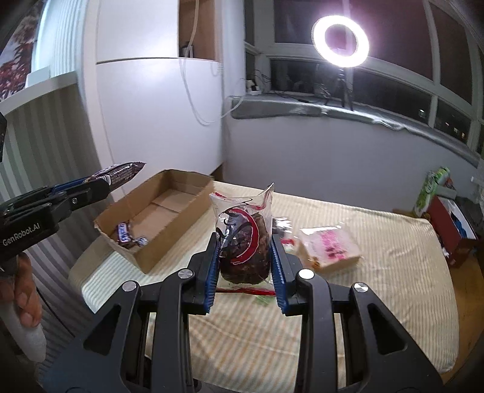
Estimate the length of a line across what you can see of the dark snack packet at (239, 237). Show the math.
Real span ≈ 3.1 cm
Edges: (218, 237), (270, 237)
Span in pixels = 270 − 218 = 52 px
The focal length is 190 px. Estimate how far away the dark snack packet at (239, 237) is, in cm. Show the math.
Distance = focal length × real span ÷ span in pixels = 190 × 3.1 ÷ 52 = 11.3 cm
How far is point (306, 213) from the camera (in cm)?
39.8
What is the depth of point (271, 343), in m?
0.178
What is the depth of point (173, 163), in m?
0.598
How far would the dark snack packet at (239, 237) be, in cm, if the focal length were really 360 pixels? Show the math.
Distance = focal length × real span ÷ span in pixels = 360 × 3.1 ÷ 52 = 21.5 cm
